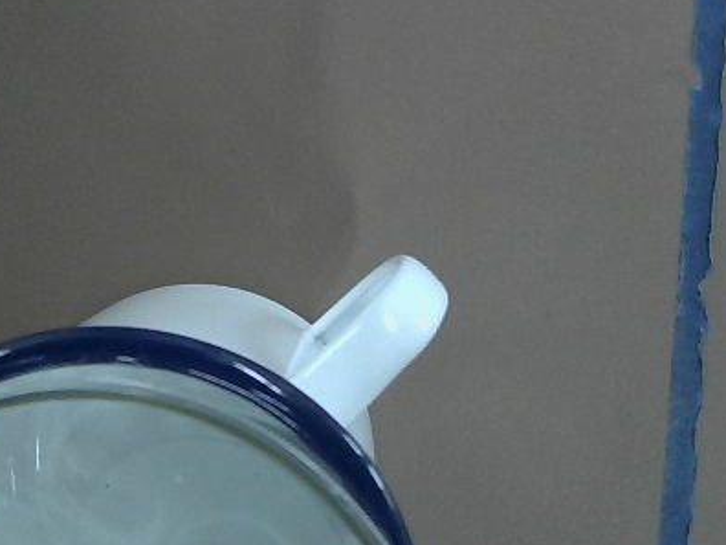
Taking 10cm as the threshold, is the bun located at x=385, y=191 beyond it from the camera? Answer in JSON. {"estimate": null}
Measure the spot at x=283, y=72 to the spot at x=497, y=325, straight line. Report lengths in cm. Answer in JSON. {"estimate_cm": 9.2}
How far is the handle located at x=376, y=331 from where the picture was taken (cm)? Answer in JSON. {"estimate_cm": 18.8}
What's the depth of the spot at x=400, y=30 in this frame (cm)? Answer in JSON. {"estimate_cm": 23.0}
